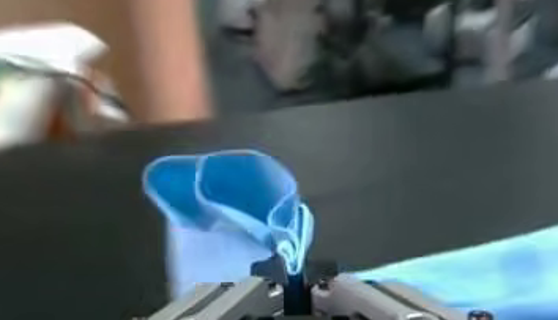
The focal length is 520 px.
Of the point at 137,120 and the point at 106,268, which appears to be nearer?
the point at 106,268

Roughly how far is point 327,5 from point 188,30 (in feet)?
3.26

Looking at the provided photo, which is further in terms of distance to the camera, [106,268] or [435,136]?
[435,136]

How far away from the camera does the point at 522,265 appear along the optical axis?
356 mm

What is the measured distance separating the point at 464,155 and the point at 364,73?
8.273ft

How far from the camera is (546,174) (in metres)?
0.47

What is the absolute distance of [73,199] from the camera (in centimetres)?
48.4

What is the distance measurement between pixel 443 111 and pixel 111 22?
148.4 cm

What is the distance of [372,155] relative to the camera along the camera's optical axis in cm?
52.0

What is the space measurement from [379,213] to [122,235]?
21.6cm

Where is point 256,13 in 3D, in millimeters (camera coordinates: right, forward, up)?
(-153, 3408, 972)

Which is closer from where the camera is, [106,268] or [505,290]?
[505,290]

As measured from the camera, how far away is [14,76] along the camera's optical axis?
0.79 meters

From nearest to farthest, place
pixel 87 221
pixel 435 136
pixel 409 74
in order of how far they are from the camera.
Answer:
pixel 87 221
pixel 435 136
pixel 409 74

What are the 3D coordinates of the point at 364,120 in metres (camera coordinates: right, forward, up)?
(0.097, 0.586, 0.045)

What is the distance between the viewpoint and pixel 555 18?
3.27 meters

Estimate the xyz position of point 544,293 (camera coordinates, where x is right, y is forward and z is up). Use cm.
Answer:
(16.6, 32.6, -8.4)

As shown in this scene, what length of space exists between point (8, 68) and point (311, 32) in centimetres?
192.0

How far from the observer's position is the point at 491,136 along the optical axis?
1.762ft

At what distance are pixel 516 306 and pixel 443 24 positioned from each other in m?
2.98

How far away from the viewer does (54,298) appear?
1.225ft

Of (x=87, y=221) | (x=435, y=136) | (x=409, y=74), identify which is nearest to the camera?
(x=87, y=221)

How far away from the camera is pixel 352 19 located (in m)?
2.31
